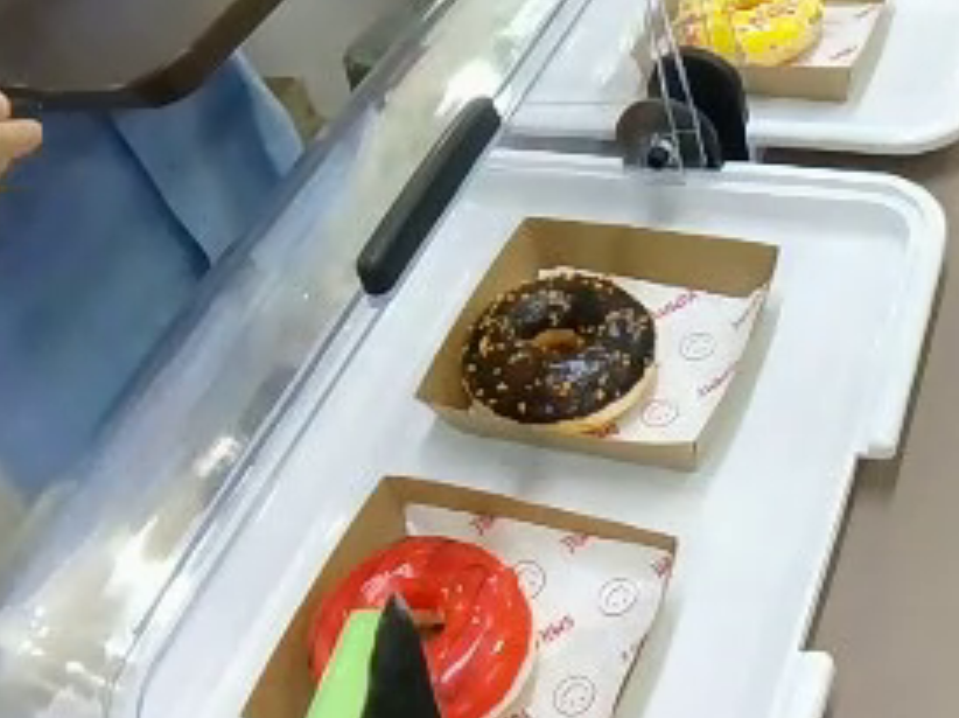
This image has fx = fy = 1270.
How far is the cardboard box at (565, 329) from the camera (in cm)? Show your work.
Physical size ≈ 14.1 cm
Edges: (464, 312), (743, 361)
Size in the image = √((743 - 464)² + (361 - 312)²) = 283 px
Depth = focal length · physical size / size in the image = 1270 · 14.1 / 283 = 63.3 cm
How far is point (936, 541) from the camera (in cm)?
51.2
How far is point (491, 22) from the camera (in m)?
0.53
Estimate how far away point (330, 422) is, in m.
0.61
